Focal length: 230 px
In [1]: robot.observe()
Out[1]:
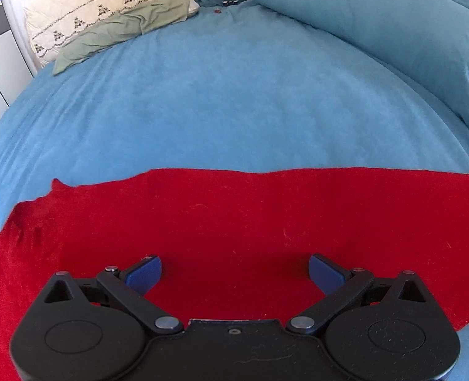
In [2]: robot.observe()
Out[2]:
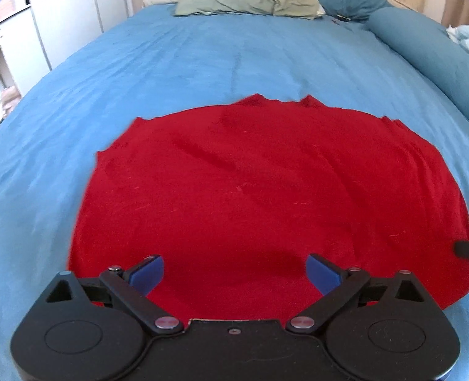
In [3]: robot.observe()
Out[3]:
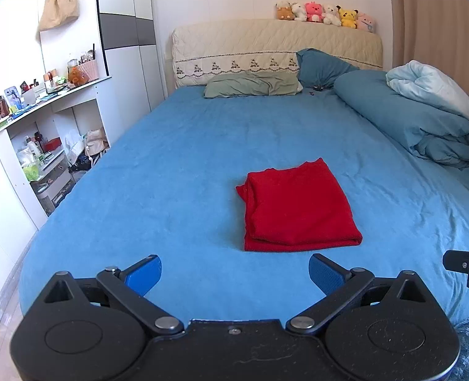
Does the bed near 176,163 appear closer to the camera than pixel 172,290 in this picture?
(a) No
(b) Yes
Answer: (a) No
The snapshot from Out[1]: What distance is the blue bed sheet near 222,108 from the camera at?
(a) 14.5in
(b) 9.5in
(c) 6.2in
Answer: (b) 9.5in
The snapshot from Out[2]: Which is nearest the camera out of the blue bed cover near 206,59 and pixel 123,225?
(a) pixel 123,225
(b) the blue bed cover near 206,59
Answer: (a) pixel 123,225
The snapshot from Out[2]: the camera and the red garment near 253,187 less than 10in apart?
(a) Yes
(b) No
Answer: (a) Yes
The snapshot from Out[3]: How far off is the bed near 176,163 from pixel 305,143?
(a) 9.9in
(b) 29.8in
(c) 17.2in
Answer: (c) 17.2in
